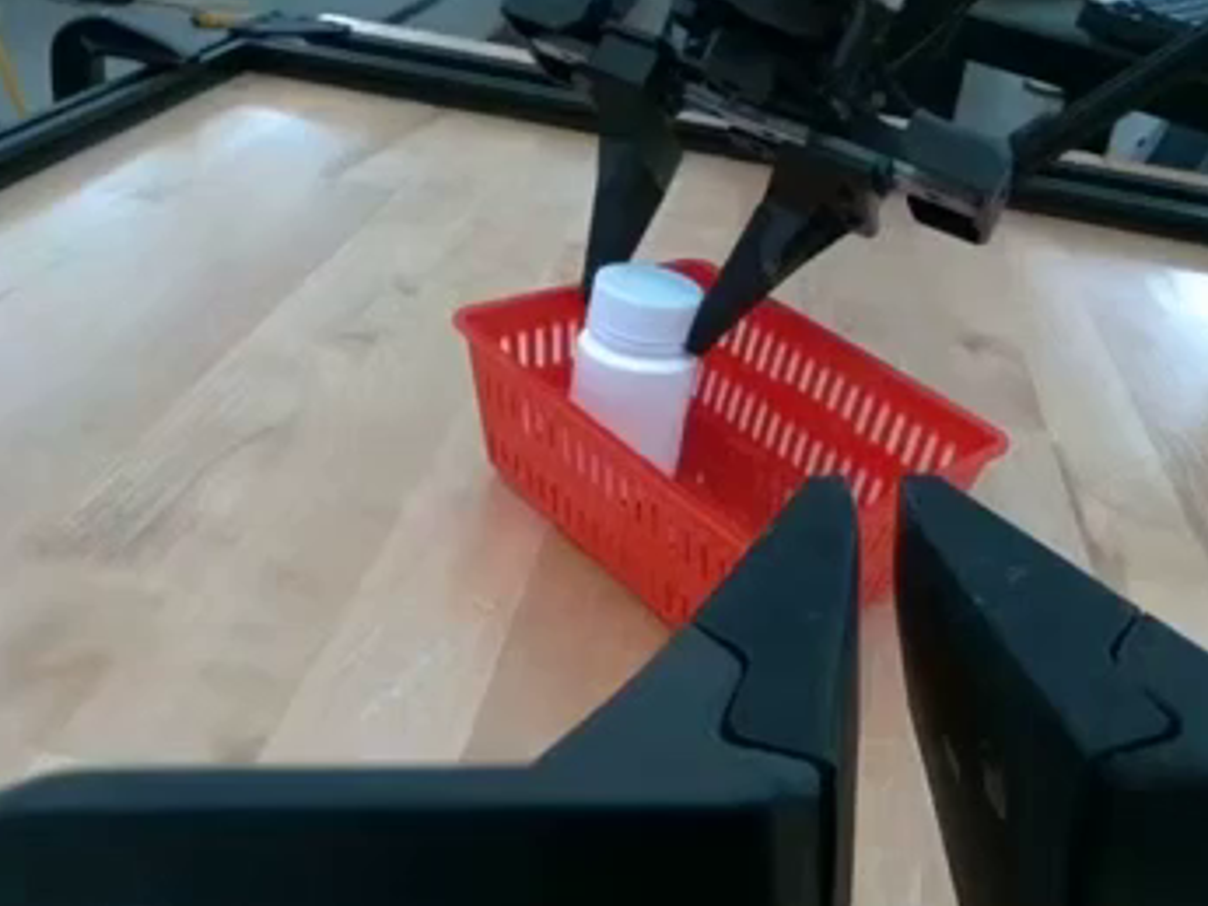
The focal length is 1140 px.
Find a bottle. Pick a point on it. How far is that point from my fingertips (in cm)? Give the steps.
Where the fingertips would meet: at (867, 512), depth ≈ 11.0 cm
Bottle: at (632, 365), depth ≈ 36.4 cm
Ahead = object depth − fingertip depth = 36.4 − 11.0 = 25.4 cm
Right of the fingertips ≈ -5.2 cm
Down from the fingertips ≈ -0.3 cm
Total distance = √(ahead² + right² + down²) = √(25.4² + (-5.2)² + (-0.3)²) = 25.9 cm
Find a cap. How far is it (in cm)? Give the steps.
Location: (649, 299)
Opposite edges: (594, 300), (690, 319)
Size in the image = √((690 − 594)² + (319 − 300)²) = 98 px
True size ≈ 3.2 cm
Distance = focal length × true size ÷ size in the image = 1140 × 3.2 ÷ 98 = 37.2 cm
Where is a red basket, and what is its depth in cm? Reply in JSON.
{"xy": [803, 411], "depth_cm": 41.3}
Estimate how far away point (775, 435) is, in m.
0.422
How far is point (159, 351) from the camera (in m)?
0.421
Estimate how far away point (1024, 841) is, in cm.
7.0
